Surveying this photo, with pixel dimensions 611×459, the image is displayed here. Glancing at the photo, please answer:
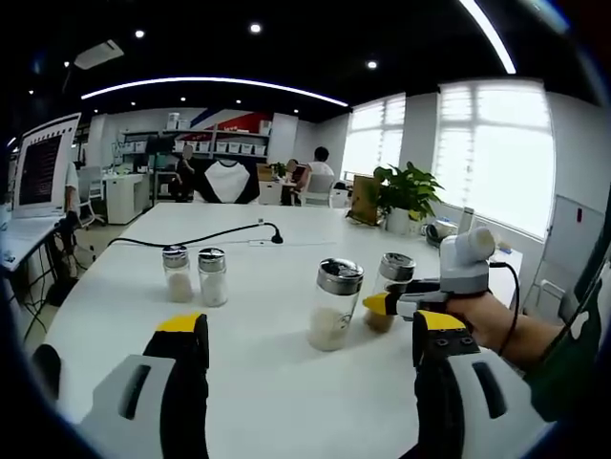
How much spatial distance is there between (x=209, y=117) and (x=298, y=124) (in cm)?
248.0

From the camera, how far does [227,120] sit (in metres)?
4.396

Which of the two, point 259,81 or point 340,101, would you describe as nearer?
point 259,81

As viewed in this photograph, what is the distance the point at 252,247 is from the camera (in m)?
0.540

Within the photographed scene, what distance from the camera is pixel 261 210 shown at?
0.999 metres

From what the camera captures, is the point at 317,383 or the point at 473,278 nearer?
the point at 473,278

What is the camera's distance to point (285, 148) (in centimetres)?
498.9

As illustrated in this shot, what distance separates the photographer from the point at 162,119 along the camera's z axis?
3.543 m

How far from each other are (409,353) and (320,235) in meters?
0.538

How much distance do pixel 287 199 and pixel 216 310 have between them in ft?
9.216

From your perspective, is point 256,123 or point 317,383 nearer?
point 317,383

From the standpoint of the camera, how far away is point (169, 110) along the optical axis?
3.578 metres

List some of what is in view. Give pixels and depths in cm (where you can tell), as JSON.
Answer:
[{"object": "black cable", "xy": [205, 239]}, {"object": "potted plant", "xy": [407, 196], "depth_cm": 86.9}]

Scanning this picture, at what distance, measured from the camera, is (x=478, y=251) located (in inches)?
5.96

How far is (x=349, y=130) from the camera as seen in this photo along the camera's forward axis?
407.7 cm

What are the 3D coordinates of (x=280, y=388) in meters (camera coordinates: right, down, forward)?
(-0.036, 0.178, 0.166)

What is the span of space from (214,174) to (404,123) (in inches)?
112.27

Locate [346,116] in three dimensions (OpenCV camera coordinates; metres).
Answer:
(0.786, -2.594, 4.152)
